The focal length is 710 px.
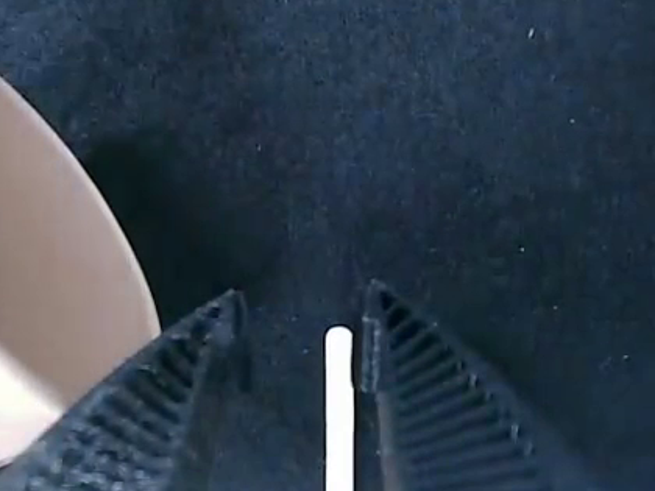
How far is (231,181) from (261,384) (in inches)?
1.79

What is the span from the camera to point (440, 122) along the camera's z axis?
0.155 meters

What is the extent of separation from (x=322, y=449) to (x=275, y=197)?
0.184ft

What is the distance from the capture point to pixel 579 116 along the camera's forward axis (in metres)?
0.154

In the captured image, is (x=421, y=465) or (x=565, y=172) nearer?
(x=421, y=465)

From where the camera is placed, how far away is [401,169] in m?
0.155

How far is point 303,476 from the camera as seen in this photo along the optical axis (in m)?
0.156

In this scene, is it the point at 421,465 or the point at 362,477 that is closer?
the point at 421,465

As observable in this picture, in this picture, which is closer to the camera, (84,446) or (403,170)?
(84,446)

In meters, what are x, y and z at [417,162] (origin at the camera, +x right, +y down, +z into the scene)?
(0.020, -0.018, 0.155)

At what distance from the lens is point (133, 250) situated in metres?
0.158

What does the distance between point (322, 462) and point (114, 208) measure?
0.239ft

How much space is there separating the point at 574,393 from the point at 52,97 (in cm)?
13.2

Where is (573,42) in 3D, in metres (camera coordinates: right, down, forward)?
(0.053, -0.044, 0.154)

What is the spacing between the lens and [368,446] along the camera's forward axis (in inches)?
6.08

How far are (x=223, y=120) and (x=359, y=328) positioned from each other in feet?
0.180

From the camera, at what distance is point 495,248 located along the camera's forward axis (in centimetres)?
15.4

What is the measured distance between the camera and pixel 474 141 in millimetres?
154

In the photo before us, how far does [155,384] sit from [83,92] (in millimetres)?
82

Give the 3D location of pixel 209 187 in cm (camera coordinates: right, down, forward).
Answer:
(-2.6, -1.3, 15.7)

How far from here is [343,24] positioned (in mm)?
155
